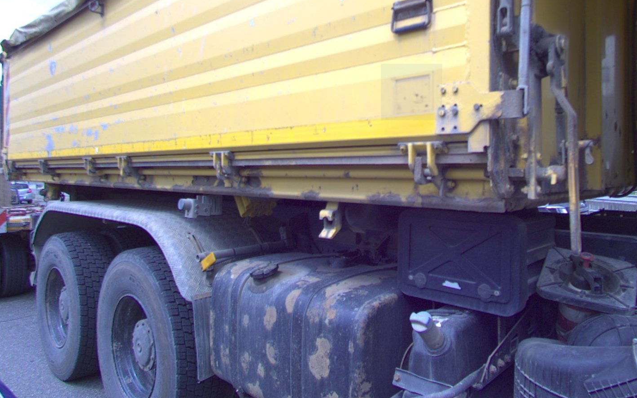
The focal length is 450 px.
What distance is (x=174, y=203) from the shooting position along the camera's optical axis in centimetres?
284

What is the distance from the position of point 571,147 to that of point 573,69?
35cm

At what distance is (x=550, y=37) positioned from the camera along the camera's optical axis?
991mm

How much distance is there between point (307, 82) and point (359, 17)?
0.94ft

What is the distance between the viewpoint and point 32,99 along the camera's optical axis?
364cm

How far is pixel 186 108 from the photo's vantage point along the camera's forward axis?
177 centimetres

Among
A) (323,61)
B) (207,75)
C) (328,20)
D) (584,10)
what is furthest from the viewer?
(323,61)

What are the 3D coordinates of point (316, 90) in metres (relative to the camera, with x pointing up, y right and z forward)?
(0.36, -0.01, 1.50)

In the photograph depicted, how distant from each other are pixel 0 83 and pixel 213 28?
3.84m

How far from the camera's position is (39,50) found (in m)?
3.50

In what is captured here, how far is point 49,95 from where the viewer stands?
3336mm

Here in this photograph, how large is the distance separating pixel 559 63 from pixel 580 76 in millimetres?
200

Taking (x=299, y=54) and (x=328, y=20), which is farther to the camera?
(x=299, y=54)

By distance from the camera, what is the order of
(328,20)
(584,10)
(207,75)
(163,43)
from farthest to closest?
(163,43), (207,75), (328,20), (584,10)

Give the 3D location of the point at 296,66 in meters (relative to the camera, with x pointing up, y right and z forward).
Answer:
(0.45, -0.08, 1.55)

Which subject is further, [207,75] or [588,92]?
[207,75]

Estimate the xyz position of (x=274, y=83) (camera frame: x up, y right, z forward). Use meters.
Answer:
(0.48, -0.19, 1.89)

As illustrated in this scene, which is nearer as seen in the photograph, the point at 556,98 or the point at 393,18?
the point at 556,98

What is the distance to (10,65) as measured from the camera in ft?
13.4

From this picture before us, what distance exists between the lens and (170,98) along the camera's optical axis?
1788 millimetres

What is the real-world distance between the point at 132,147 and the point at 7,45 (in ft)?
8.42

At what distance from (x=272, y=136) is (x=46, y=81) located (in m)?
2.39

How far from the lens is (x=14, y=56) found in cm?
405
